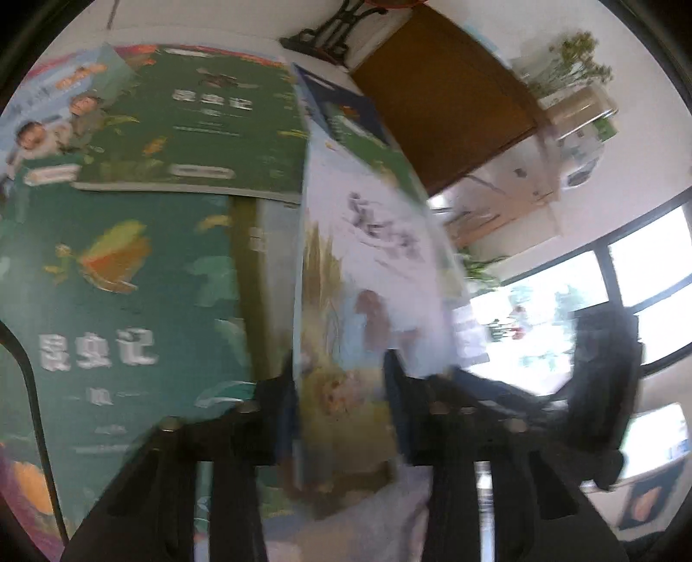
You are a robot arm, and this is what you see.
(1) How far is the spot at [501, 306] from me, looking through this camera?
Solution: That's 152.2 centimeters.
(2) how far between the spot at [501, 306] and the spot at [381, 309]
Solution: Approximately 168.4 centimeters.
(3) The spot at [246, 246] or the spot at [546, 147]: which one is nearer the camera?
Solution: The spot at [246, 246], by the look of it.
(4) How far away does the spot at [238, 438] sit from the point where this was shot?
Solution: I'd say 6.4 centimeters.
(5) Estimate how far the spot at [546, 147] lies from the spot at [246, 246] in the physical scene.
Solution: Roughly 49.9 centimeters.
